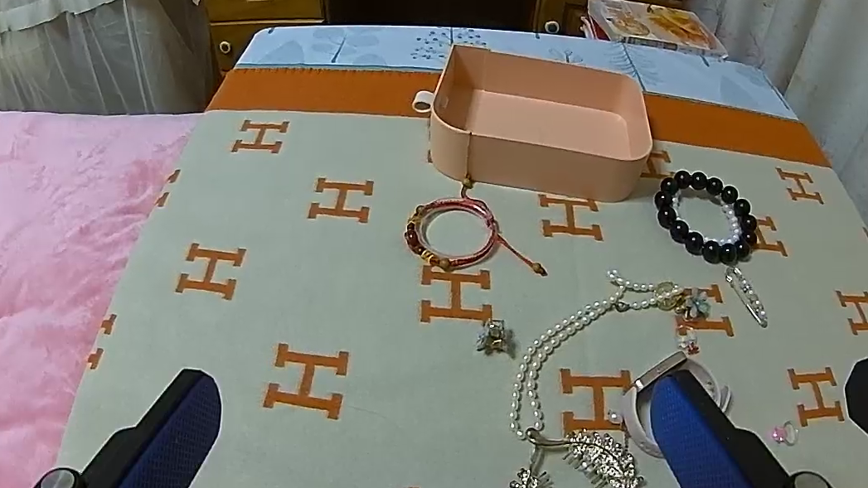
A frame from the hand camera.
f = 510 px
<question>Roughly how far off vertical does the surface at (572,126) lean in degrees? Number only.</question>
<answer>89</answer>
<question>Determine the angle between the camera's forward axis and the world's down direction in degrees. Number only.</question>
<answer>39</answer>
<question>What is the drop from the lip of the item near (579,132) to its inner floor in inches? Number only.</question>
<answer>2</answer>
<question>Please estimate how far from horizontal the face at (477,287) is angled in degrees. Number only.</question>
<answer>0</answer>
